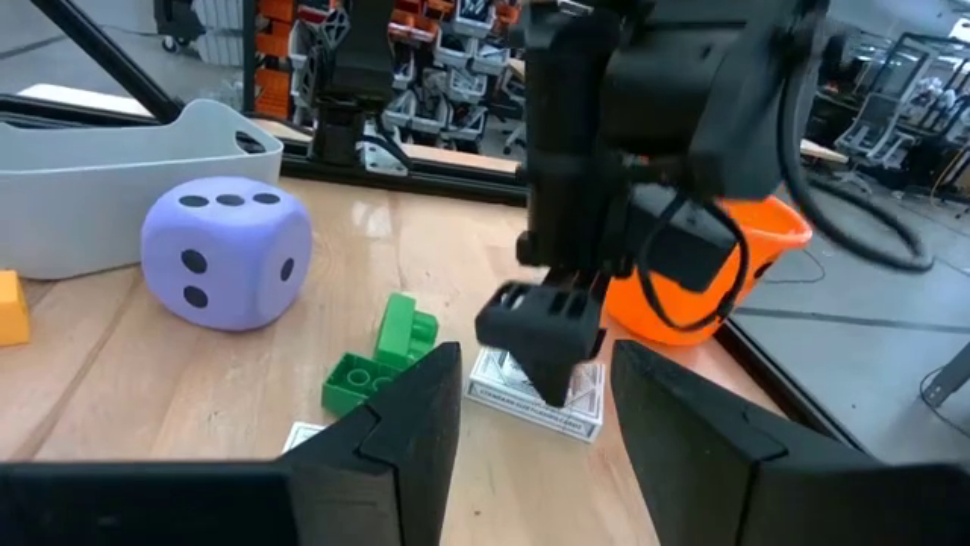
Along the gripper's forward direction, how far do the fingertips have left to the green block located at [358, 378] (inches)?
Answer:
6.3 inches
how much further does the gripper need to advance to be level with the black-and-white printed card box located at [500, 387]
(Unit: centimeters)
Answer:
17.8 centimeters
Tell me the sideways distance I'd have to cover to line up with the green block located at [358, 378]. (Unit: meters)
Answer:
0.089 meters to the left
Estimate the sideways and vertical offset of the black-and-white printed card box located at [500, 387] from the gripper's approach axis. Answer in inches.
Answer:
0.1 inches to the left, 4.9 inches down
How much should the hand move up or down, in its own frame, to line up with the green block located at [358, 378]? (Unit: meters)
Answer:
0.106 meters down
